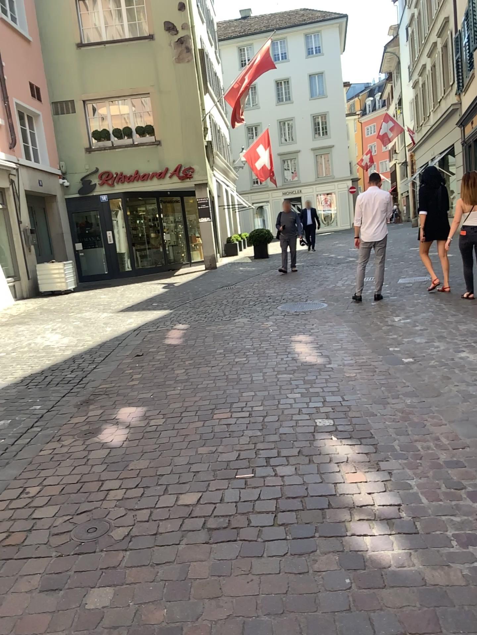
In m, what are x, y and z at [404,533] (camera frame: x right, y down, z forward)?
(0.66, 0.87, 2.11)

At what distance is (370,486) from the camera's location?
98.2 inches

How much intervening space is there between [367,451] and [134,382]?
7.80 ft

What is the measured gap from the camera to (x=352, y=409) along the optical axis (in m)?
3.51

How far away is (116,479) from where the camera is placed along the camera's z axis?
9.28ft

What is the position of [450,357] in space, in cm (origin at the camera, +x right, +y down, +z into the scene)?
(179, 35, 453)

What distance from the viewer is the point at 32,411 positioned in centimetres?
412

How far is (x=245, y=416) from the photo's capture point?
3537 millimetres

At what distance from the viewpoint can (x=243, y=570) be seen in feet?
6.44

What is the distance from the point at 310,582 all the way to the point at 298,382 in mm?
2362

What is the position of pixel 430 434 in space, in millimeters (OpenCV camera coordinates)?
(1089, 679, 3047)

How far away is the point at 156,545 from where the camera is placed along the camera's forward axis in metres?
2.18

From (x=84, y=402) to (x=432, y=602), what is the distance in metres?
3.12

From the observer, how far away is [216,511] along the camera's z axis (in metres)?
2.39

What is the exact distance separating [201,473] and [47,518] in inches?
30.2

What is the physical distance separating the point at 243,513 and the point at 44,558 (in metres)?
0.84

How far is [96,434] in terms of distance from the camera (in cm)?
351
